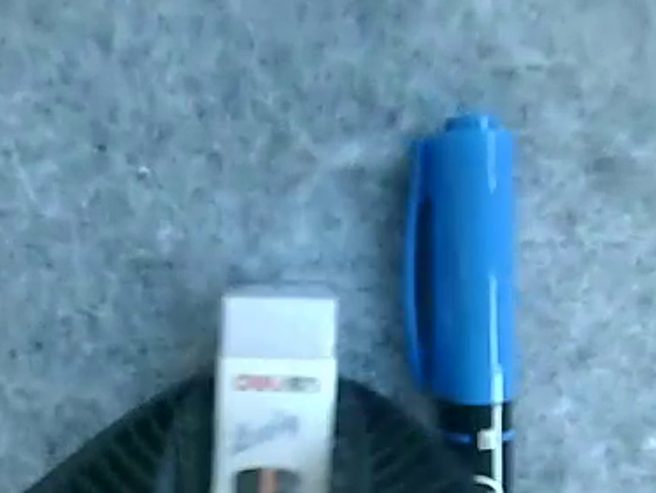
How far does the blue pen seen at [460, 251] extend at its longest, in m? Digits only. 0.048
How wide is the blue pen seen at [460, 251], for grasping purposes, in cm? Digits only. 1.6
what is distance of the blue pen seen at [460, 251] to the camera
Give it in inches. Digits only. 4.4
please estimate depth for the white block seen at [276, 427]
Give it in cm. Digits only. 10.6
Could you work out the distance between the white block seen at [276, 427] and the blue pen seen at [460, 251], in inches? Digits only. 1.4
